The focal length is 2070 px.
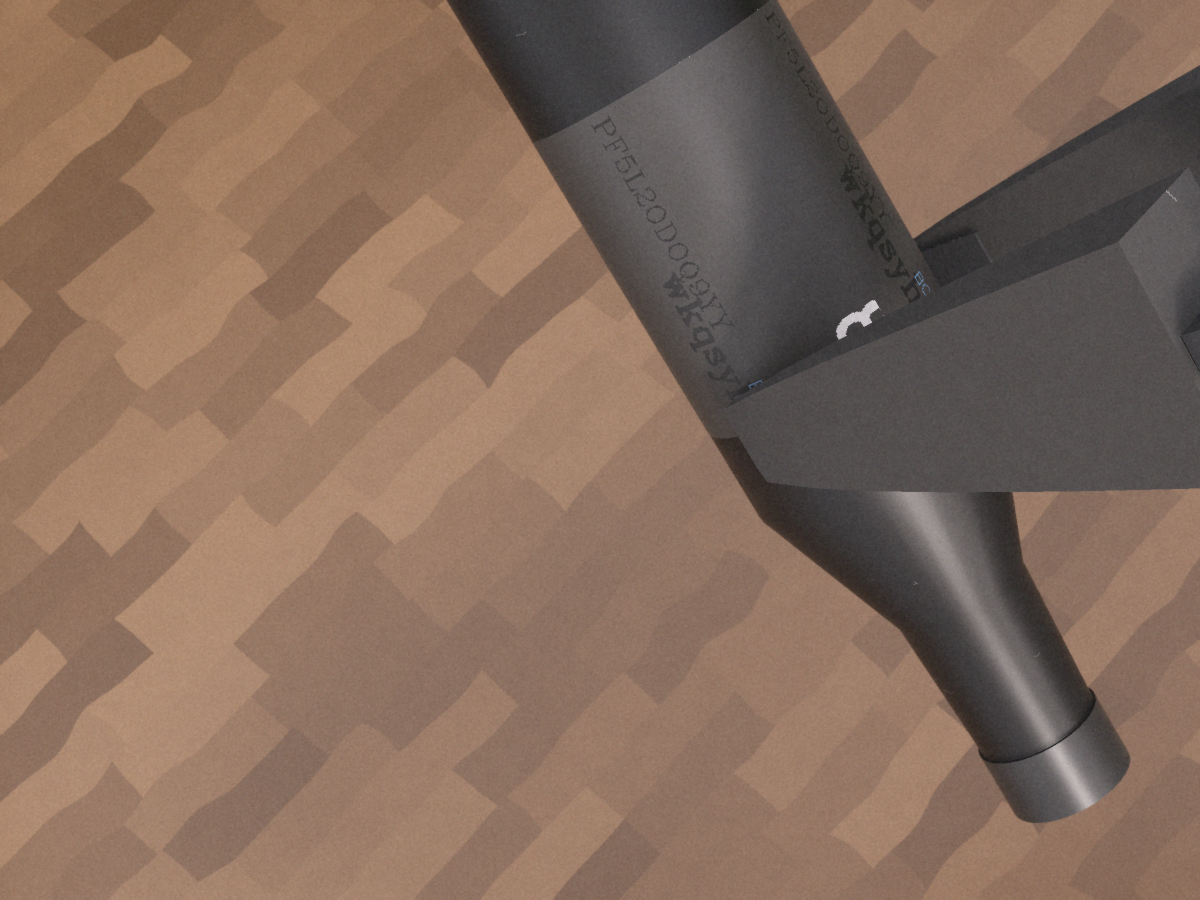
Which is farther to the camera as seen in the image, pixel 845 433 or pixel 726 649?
pixel 726 649

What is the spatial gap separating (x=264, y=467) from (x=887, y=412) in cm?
128.5

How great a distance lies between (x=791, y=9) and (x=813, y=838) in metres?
0.710

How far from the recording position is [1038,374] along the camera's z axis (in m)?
0.354

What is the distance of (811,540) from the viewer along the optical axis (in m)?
0.449

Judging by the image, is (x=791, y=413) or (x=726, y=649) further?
(x=726, y=649)

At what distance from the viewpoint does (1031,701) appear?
0.461m

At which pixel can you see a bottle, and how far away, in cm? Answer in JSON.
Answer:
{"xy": [768, 283], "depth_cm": 42.3}

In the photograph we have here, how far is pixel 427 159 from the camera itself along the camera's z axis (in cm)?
172.9

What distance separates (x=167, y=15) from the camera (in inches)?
69.82

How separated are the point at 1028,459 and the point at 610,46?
4.67 inches

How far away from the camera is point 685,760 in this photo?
5.114ft

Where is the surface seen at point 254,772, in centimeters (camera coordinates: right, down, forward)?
(-25.9, 24.2, 155.2)

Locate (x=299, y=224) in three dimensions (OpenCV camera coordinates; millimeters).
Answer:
(-248, -186, 1707)

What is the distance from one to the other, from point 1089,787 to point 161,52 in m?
1.443

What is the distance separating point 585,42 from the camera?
1.352ft

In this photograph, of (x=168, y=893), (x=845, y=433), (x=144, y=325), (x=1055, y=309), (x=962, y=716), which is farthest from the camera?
(x=144, y=325)

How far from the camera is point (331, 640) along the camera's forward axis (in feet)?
5.209
